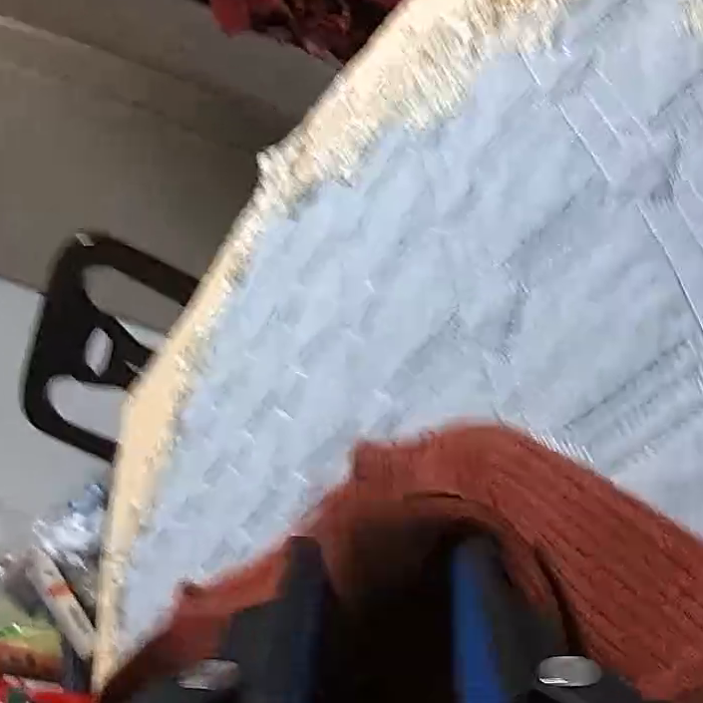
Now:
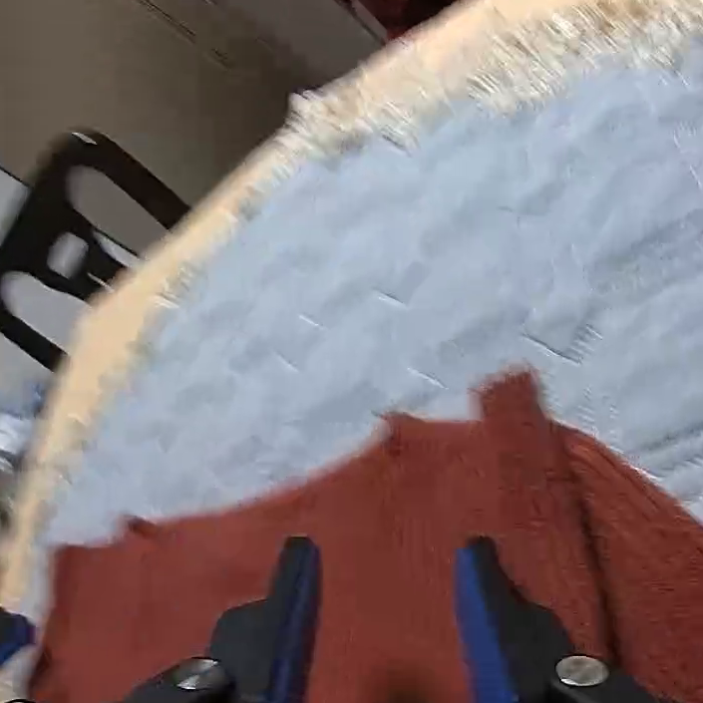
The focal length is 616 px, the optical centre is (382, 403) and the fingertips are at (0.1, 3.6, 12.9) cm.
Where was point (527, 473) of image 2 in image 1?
[475, 475]
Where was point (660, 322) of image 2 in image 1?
[571, 298]
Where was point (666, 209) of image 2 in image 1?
[564, 185]
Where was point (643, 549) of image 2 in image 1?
[577, 528]
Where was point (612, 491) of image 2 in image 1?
[543, 478]
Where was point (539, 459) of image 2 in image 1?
[483, 460]
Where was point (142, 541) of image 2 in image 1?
[195, 603]
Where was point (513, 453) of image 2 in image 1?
[462, 459]
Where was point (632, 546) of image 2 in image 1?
[567, 527]
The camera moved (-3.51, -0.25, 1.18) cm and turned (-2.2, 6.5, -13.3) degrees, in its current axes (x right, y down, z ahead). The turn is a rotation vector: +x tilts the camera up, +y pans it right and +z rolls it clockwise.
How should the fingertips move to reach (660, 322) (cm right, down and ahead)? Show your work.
In image 1: (571, 298)
Lens distortion: too large to triangulate
Depth by eye: about 14.9 cm
Right of the camera: about 7.3 cm
Down from the camera: about -2.1 cm
Offset = (right, down, depth) - fingertips = (7.3, -2.1, 14.9) - (0.1, 3.6, 12.9) = (7.2, -5.7, 2.0) cm
Would closing now pinch that exact spot? no
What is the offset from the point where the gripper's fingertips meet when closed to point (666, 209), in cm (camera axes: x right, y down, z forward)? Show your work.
In image 1: (564, 185)
Lens distortion: too large to triangulate
Depth by eye: about 16.2 cm
Right of the camera: about 8.4 cm
Down from the camera: about -5.7 cm
Offset = (right, down, depth) - fingertips = (8.4, -5.7, 16.2) - (0.1, 3.6, 12.9) = (8.3, -9.3, 3.3) cm
Would closing now pinch that exact spot? no
